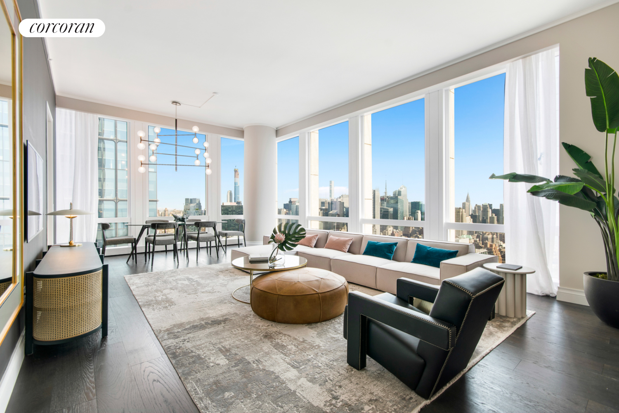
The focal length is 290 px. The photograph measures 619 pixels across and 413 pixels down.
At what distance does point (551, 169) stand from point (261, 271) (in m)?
3.69

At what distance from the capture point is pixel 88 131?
6.02m

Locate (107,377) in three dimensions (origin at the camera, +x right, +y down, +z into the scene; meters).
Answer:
(-1.36, 1.15, 1.94)

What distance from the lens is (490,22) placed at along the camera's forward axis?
3.33 metres

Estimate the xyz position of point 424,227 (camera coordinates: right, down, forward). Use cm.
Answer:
(188, 35, 474)

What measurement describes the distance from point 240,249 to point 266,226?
2509mm

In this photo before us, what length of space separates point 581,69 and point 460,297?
3.50 metres

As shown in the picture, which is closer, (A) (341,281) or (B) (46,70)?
(A) (341,281)

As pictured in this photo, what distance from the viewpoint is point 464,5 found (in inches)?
120

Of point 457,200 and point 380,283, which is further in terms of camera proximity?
point 457,200

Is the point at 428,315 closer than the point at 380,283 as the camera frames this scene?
Yes

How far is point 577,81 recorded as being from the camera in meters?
3.27

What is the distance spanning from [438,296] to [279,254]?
114 inches

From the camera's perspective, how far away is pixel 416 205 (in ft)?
16.1

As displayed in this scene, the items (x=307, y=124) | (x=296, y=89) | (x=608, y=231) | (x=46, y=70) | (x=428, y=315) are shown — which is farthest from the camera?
(x=307, y=124)

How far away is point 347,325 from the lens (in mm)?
2041

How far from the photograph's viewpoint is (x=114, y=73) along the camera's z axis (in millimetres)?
4664

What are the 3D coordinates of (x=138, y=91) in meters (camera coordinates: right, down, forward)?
(-3.22, -2.15, 5.42)

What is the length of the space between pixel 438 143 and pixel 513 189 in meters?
1.30

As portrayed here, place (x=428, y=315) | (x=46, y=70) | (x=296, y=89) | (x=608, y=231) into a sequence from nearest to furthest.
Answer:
(x=428, y=315) → (x=608, y=231) → (x=46, y=70) → (x=296, y=89)

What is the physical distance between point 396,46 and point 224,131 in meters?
5.24

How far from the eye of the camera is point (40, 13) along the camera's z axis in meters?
3.20

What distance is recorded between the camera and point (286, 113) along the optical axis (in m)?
6.74
